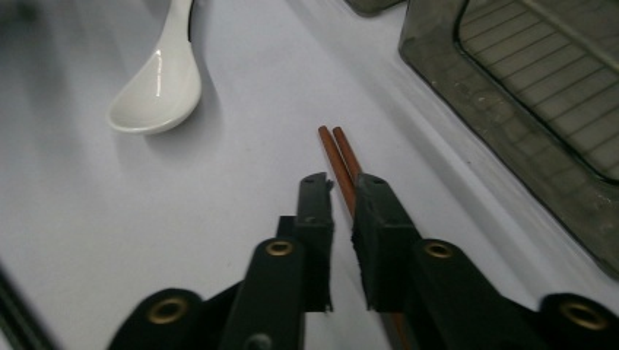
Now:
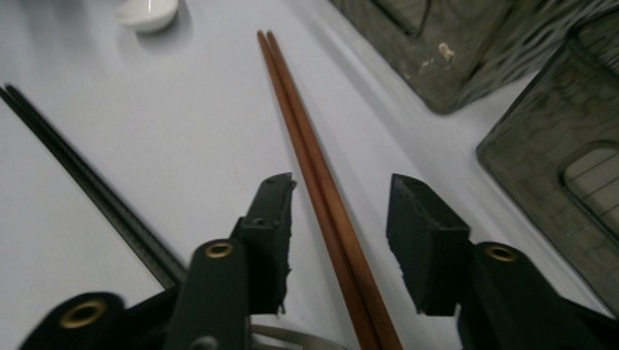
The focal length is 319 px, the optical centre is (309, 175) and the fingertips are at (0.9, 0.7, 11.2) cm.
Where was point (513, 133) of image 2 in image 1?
out of view
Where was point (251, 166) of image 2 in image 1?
out of view
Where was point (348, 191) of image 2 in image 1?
out of view
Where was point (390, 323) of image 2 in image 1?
out of view
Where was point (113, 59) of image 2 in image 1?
[109, 169]
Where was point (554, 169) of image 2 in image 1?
out of view
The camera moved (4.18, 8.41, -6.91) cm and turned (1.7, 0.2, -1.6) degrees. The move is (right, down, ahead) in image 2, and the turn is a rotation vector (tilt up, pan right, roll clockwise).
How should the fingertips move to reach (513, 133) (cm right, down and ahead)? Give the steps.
Same point in image 1: out of view, so can't triangulate
Depth by eye: about 14.3 cm
Right of the camera = (x - centre x) * depth / focal length = (513 - 309) * 14.3 / 319 = 9.1 cm
Down from the camera = (y - centre y) * depth / focal length = (133 - 175) * 14.3 / 319 = -1.9 cm
Offset = (right, down, depth) - fingertips = (9.1, -1.9, 14.3) - (0.9, 0.7, 11.2) = (8.2, -2.6, 3.1) cm
Would closing now pinch that exact spot? no
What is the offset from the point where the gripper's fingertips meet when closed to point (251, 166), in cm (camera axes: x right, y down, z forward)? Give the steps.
Same point in image 1: out of view, so can't triangulate
Depth by eye: about 17.9 cm
Right of the camera = (x - centre x) * depth / focal length = (251 - 309) * 17.9 / 319 = -3.3 cm
Down from the camera = (y - centre y) * depth / focal length = (166 - 175) * 17.9 / 319 = -0.5 cm
Offset = (right, down, depth) - fingertips = (-3.3, -0.5, 17.9) - (0.9, 0.7, 11.2) = (-4.2, -1.2, 6.7) cm
Would closing now pinch that exact spot? no
